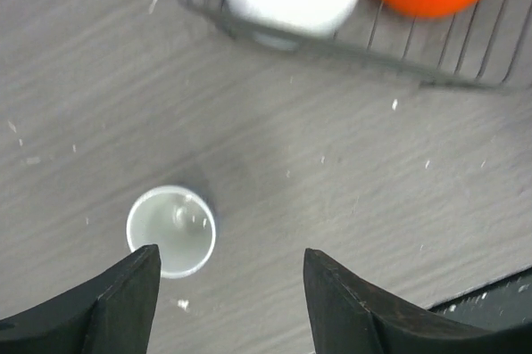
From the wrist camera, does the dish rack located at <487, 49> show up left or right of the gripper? Right
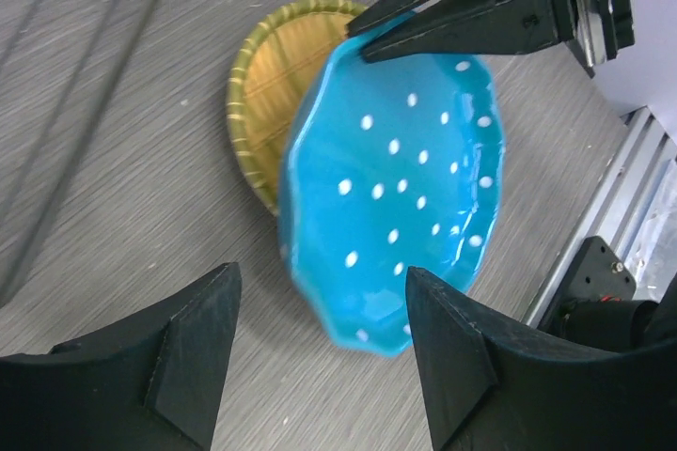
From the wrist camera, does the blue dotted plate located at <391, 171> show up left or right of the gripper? Right
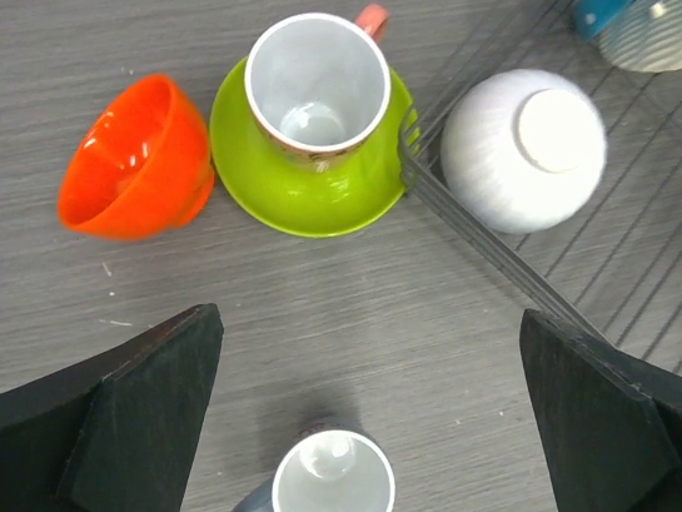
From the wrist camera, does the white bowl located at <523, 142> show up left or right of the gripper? Right
